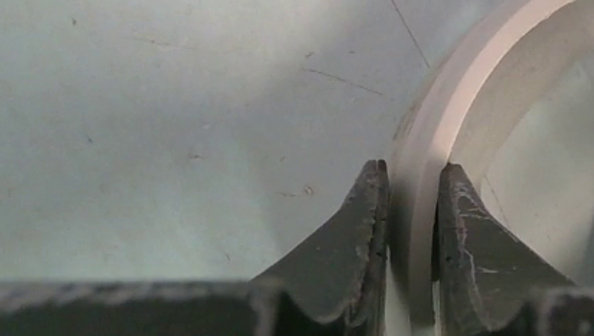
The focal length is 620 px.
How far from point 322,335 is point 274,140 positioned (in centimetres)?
12.3

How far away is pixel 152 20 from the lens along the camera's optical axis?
157mm

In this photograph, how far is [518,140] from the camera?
200 mm

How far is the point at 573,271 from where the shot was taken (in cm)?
20.8

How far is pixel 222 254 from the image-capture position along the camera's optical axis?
0.16 meters

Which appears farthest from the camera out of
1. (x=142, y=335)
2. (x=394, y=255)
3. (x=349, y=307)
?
(x=394, y=255)

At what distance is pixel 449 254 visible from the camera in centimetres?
10.0

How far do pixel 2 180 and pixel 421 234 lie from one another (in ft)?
0.29

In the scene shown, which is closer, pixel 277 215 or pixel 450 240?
pixel 450 240

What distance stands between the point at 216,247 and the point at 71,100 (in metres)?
0.05

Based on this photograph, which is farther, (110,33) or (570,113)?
(570,113)

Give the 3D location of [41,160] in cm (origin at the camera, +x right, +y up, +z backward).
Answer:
(-5.4, 0.2, -14.8)

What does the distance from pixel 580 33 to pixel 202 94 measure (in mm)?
102

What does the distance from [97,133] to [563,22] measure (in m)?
0.12

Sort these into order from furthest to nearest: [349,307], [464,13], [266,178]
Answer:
[464,13], [266,178], [349,307]

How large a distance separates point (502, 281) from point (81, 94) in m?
0.11

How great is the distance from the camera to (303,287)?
0.08m

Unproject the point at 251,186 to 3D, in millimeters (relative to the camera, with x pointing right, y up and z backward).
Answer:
(-11, -4, -165)

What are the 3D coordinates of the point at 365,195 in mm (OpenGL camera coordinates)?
(13, -5, -121)

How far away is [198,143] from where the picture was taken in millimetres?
160

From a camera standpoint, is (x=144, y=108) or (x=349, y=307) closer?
(x=349, y=307)

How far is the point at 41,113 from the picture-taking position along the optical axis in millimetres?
148

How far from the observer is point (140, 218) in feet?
0.51
